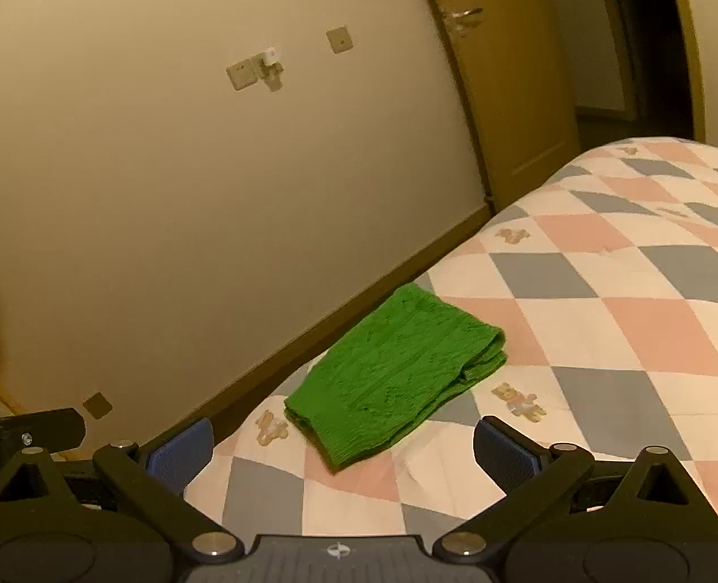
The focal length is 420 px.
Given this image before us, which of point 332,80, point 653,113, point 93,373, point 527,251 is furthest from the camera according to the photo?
point 653,113

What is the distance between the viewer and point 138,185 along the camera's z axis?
115.6 centimetres

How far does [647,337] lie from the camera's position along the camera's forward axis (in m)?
0.489

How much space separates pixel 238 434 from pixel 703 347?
0.713 meters

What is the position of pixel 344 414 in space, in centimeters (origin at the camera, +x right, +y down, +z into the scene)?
(-1.9, 15.9, 52.8)

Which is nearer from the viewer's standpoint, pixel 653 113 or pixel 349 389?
pixel 349 389

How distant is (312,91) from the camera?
136.6 centimetres

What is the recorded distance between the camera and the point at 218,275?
4.592 ft

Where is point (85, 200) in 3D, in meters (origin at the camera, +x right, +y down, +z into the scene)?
(-0.829, -0.298, 1.070)

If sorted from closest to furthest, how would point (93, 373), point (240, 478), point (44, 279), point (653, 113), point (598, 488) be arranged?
point (598, 488)
point (240, 478)
point (44, 279)
point (93, 373)
point (653, 113)

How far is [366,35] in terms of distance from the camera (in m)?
1.390

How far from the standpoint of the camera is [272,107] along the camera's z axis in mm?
1310

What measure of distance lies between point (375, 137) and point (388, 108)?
0.137 metres

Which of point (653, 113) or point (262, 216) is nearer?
point (262, 216)

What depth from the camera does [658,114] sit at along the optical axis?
2501 millimetres

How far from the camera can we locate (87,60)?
3.036ft

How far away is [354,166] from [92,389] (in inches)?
49.85

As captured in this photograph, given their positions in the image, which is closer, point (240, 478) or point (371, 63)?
point (240, 478)

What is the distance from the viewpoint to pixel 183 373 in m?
1.428

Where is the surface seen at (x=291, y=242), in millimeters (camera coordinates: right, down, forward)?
(-244, -180, 1519)

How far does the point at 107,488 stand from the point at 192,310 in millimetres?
1416

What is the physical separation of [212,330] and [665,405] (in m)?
1.381

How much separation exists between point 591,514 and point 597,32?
347.9 centimetres
